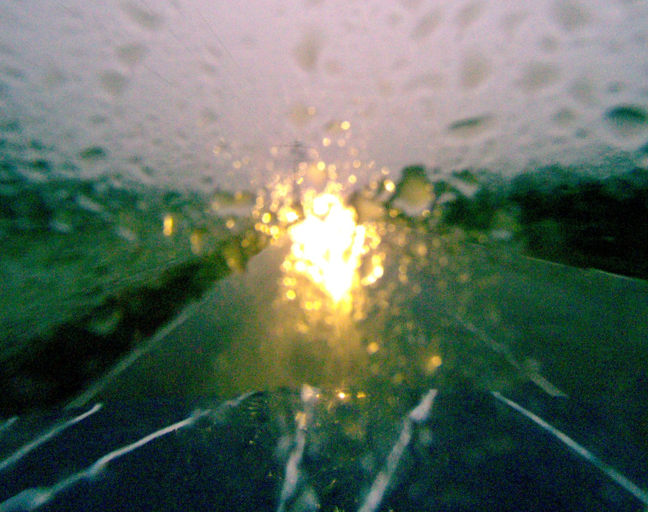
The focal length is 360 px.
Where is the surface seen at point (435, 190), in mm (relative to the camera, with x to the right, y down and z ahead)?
(12840, -7697, 40886)

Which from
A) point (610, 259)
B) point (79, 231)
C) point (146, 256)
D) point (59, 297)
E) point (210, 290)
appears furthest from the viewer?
point (79, 231)

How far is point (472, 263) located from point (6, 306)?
70.4 feet

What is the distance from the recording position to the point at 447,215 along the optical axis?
45089mm

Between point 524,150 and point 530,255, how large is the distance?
421 inches

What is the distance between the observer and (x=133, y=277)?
79.1 feet

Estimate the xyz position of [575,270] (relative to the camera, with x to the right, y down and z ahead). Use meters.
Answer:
(5.92, 0.30, 8.72)

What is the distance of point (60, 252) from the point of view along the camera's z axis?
37910 millimetres

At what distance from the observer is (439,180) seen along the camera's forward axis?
4404 cm

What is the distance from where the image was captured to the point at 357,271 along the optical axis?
902 centimetres

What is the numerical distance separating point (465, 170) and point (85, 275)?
29.1 meters

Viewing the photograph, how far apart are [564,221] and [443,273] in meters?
20.3

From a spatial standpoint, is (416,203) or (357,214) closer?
(416,203)

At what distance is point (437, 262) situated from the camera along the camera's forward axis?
34.4 ft

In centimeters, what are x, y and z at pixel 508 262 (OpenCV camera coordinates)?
(503, 14, 999)

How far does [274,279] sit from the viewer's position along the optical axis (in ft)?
28.0

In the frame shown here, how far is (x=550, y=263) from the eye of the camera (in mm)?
9815

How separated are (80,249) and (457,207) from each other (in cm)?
4479

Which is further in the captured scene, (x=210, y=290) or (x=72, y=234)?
(x=72, y=234)

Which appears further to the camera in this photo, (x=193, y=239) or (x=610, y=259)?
(x=193, y=239)

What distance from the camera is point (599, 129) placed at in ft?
6.01

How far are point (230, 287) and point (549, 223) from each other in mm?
25187

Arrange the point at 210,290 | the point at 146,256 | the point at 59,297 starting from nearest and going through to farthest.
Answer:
the point at 210,290
the point at 59,297
the point at 146,256
